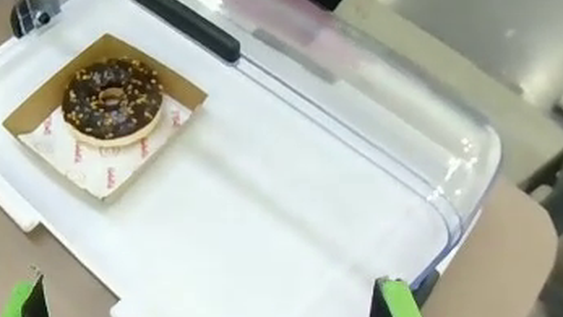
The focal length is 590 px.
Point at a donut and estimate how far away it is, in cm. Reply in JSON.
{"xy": [116, 95], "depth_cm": 53.6}
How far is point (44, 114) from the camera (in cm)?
54.5
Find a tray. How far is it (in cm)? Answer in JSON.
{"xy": [240, 269], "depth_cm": 46.8}
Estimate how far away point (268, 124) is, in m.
0.549
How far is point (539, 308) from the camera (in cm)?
132.3
